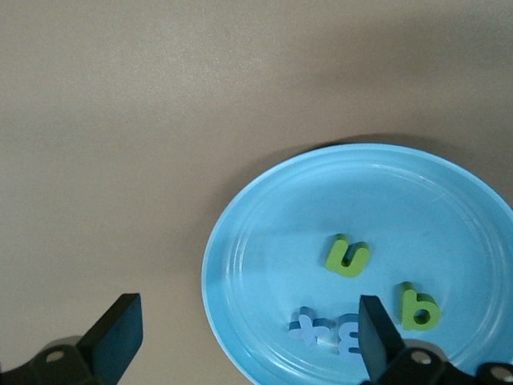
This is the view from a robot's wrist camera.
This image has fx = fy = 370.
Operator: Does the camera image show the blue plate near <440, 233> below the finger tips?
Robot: no
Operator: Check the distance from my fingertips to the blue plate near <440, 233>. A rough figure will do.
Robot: roughly 13 cm
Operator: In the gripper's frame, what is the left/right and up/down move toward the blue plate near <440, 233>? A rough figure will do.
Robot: right: 11 cm and up: 2 cm
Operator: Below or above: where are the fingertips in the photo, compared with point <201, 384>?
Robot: above
